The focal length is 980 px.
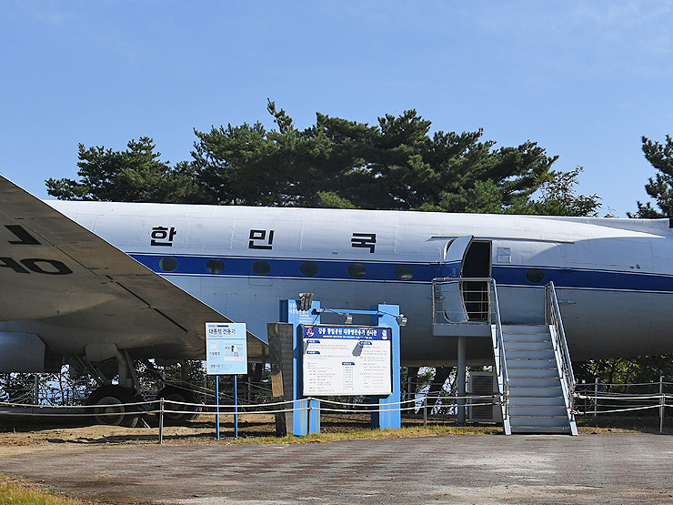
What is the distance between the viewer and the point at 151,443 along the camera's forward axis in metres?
18.0

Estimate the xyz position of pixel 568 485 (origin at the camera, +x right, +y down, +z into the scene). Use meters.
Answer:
(2.68, 2.69, 11.36)

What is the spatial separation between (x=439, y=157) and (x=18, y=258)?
2951 centimetres

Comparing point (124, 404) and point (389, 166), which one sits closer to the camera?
point (124, 404)

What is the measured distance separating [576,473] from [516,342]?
9350 mm

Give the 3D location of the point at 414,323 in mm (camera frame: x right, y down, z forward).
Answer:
(1779, 1627, 22485)

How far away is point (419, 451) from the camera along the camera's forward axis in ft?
52.6

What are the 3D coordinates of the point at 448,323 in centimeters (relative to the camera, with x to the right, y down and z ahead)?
(255, 161, 2230)

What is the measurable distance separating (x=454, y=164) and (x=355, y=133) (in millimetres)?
5552

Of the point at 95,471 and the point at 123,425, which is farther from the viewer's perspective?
the point at 123,425

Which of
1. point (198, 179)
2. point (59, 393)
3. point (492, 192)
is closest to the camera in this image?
point (59, 393)

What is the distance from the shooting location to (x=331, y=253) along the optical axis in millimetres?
21957

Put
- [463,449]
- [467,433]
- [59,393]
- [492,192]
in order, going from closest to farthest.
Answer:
1. [463,449]
2. [467,433]
3. [59,393]
4. [492,192]

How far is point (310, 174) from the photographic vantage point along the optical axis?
46993 mm

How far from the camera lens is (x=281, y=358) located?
20.1 m

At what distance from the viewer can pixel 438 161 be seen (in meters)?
45.8

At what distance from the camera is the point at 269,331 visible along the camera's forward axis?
20878 millimetres

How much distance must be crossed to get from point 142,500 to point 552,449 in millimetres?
8947

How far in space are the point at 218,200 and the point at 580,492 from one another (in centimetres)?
3892

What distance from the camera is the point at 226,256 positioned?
71.1 feet

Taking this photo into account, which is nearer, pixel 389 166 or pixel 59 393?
pixel 59 393

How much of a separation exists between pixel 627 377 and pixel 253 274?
24935 millimetres

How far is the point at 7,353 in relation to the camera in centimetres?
2096
